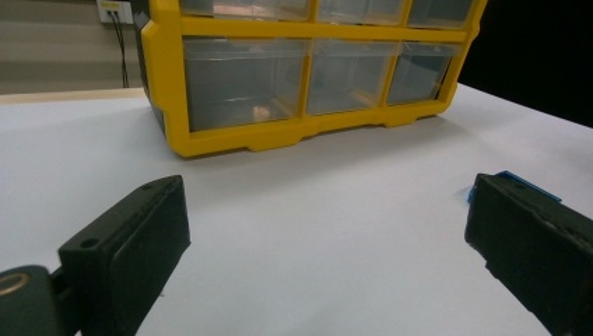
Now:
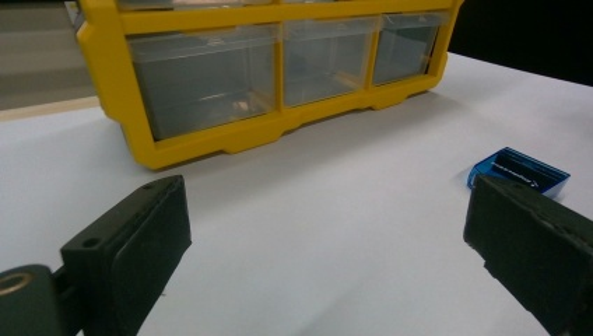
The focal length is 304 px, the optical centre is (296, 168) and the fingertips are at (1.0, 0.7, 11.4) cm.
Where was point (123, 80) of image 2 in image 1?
[174, 74]
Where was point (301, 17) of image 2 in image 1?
[329, 36]
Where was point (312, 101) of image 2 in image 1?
[330, 112]
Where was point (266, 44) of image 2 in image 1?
[297, 56]
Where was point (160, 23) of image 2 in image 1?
[212, 28]
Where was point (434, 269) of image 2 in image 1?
[434, 271]
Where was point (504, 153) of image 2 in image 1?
[503, 175]
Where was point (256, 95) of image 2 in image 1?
[279, 102]
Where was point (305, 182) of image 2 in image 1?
[320, 184]
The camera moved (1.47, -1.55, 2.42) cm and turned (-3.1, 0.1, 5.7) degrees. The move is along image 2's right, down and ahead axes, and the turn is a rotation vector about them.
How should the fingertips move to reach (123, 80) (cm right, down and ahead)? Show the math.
In image 1: (174, 74)
Lens distortion: small
Without the rotation = (174, 74) rotated by (3.1, -0.1, -5.7) degrees = (162, 69)
Parallax in x = 162 - 123 = 39 px
Pixels from centre = 162 - 296 = -134 px
Depth = (focal length * move right - pixels from centre * move ahead) / parallax = (304 * 1.47 - (-134) * 2.42) / 39 = (446.88 - (-324.28)) / 39 = 771.16 / 39 = 19.8 cm
Right of the camera = (x - centre x) * depth / focal length = (123 - 296) * 19.8 / 304 = -11.3 cm
Down from the camera = (y - centre y) * depth / focal length = (80 - 168) * 19.8 / 304 = -5.7 cm
Offset = (right, down, depth) - fingertips = (-11.3, -5.7, 19.8) - (1.0, 0.7, 11.4) = (-12.3, -6.4, 8.4) cm
Between the fingers? no
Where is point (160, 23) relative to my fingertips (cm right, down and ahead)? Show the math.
In image 1: (212, 28)
Lens distortion: small
Without the rotation = (212, 28) rotated by (3.1, -0.1, -5.7) degrees = (195, 17)
Parallax in x = 195 - 160 = 35 px
Pixels from centre = 195 - 296 = -101 px
Depth = (focal length * move right - pixels from centre * move ahead) / parallax = (304 * 1.47 - (-101) * 2.42) / 35 = (446.88 - (-244.42)) / 35 = 691.3 / 35 = 19.8 cm
Right of the camera = (x - centre x) * depth / focal length = (160 - 296) * 19.8 / 304 = -8.9 cm
Down from the camera = (y - centre y) * depth / focal length = (23 - 168) * 19.8 / 304 = -9.4 cm
Offset = (right, down, depth) - fingertips = (-8.9, -9.4, 19.8) - (1.0, 0.7, 11.4) = (-9.9, -10.1, 8.4) cm
Between the fingers? no
